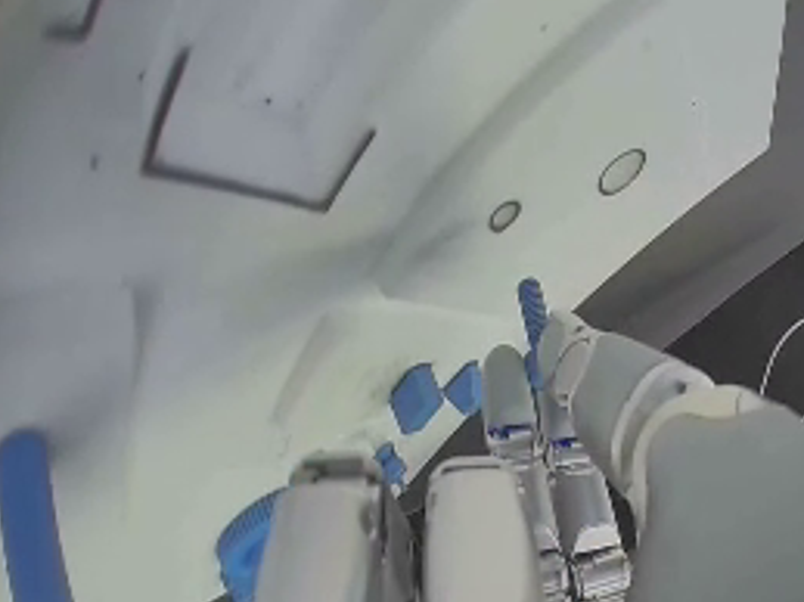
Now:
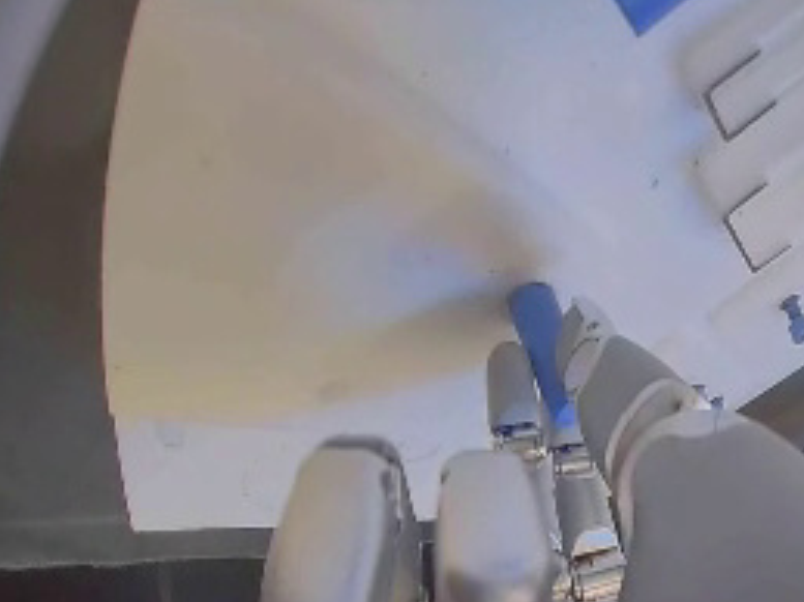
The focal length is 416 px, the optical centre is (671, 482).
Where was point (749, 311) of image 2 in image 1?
[443, 251]
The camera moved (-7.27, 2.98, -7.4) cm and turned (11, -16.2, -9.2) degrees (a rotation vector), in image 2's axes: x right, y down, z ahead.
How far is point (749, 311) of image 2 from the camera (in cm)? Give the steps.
In image 1: (443, 251)
Lens distortion: too large to triangulate
Depth: about 21.8 cm
